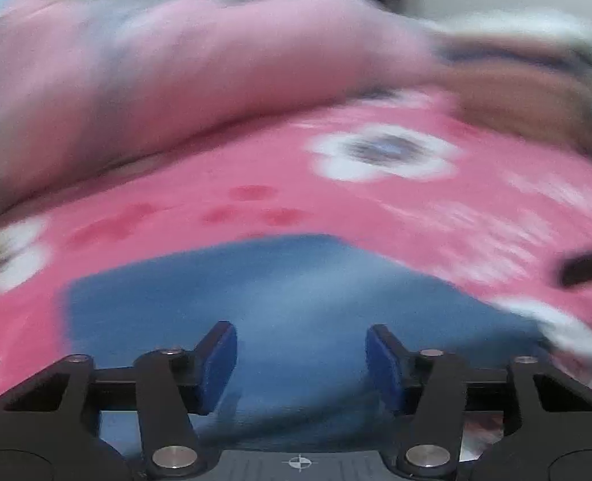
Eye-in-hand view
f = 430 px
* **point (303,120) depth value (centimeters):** 83.3
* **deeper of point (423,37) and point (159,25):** point (423,37)
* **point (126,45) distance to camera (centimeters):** 57.6
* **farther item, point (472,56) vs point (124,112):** point (472,56)
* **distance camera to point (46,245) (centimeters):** 47.7
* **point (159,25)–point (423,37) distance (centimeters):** 81.3
